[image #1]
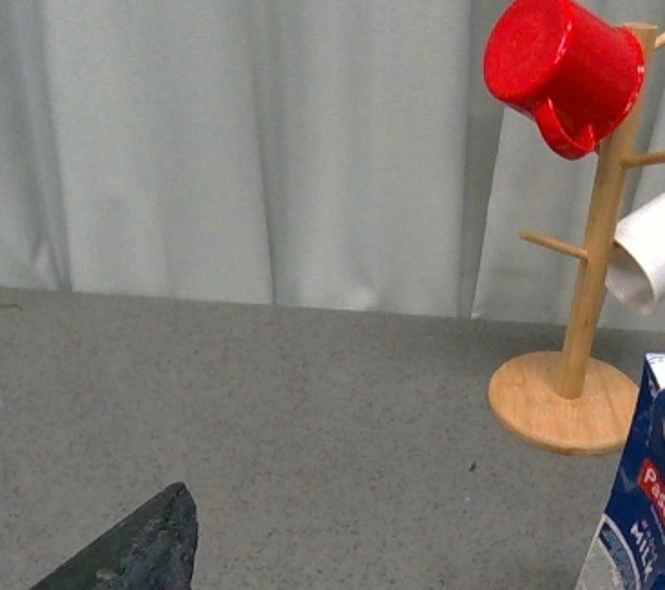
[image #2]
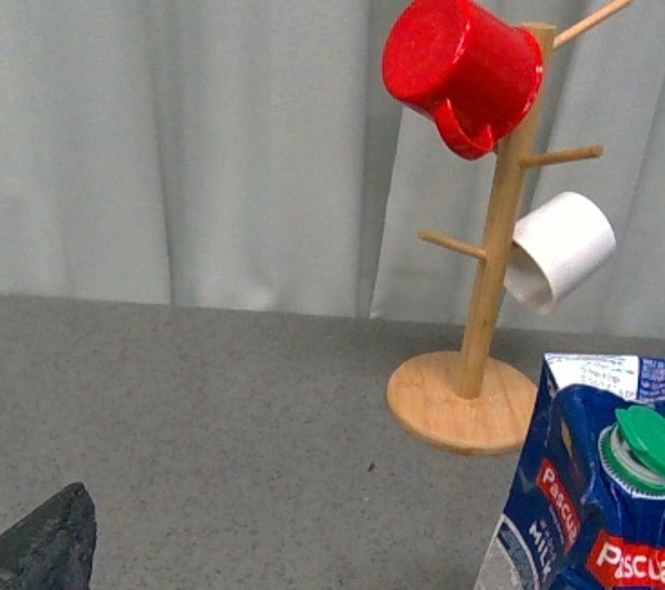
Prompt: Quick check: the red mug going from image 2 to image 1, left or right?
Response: right

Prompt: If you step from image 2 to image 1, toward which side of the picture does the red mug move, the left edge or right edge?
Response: right edge

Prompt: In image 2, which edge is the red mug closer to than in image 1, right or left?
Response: left

